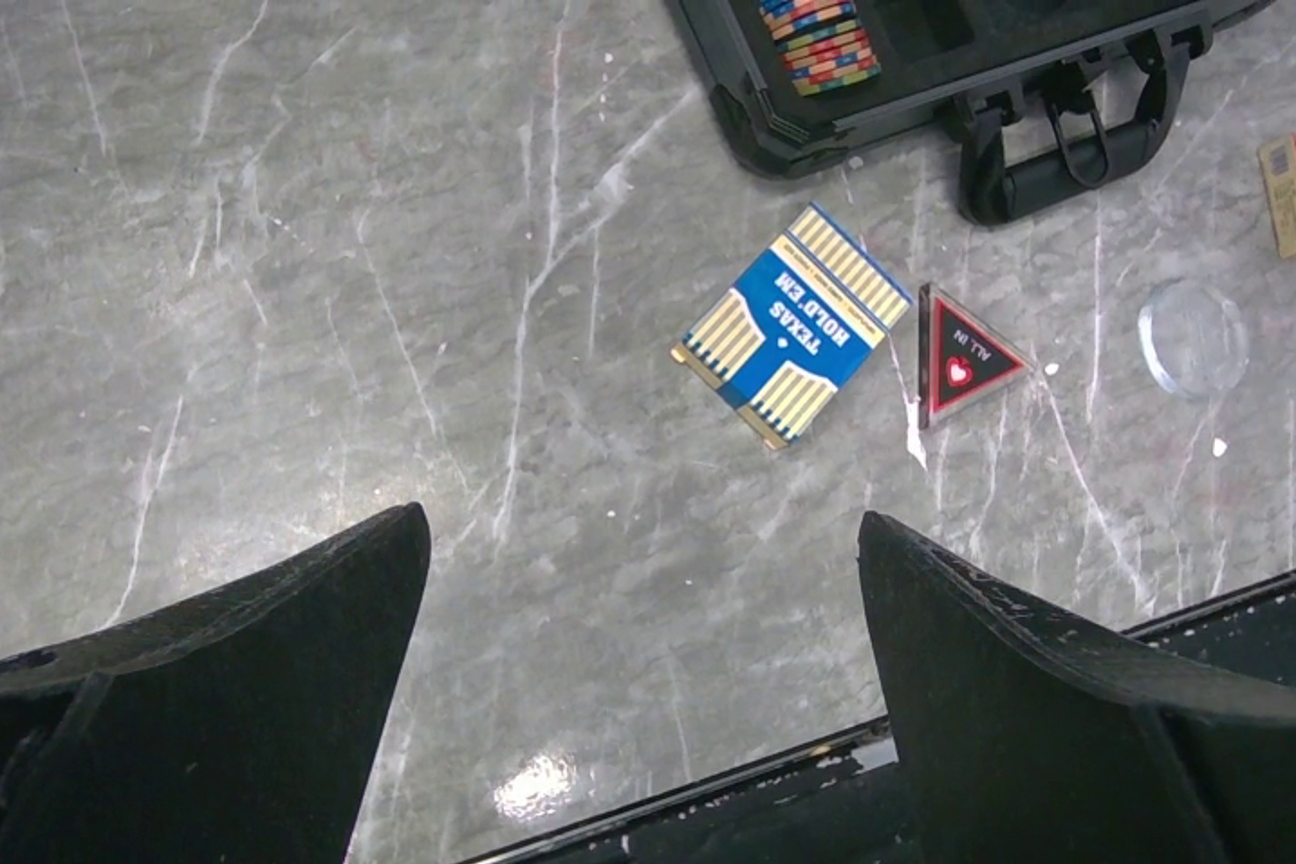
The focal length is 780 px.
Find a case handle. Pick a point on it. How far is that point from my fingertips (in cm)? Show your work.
Where the fingertips would meet: pixel (639, 529), depth: about 14.9 cm
Case handle: pixel (1006, 190), depth: about 37.0 cm
Forward = object depth - fingertip depth = 37.0 - 14.9 = 22.1 cm
Right of the fingertips: about 16.6 cm
Down from the fingertips: about -13.6 cm
Distance = sqrt(forward^2 + right^2 + down^2) = sqrt(22.1^2 + 16.6^2 + (-13.6)^2) = 30.8 cm
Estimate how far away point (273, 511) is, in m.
0.304
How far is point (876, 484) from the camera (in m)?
0.361
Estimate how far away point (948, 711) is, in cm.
10.2
